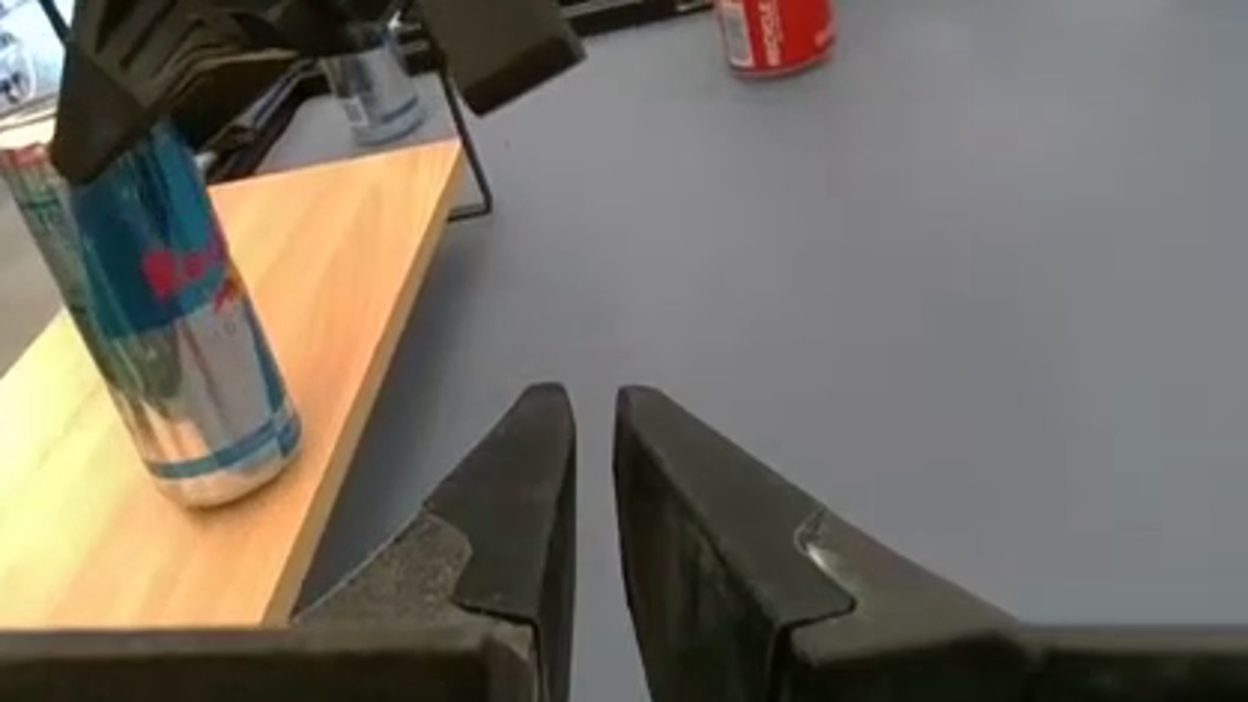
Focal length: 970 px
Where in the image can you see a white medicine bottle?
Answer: Not in this picture.
Could you tell me the width of the slim blue-and-silver can near (174, 318)? Use centimetres.
Answer: About 5.1 cm.
